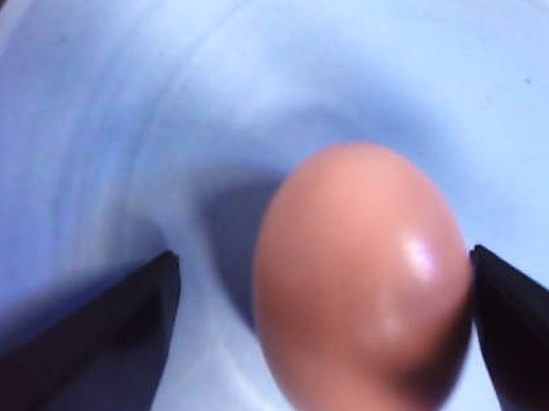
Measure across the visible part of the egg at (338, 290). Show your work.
Real size ~ 4.1 cm
Opposite edges: (253, 290), (470, 290)
Size in the image = 470 - 253 = 217 px
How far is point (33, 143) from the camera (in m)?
0.11
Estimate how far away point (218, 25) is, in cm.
14.1
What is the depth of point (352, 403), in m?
0.10
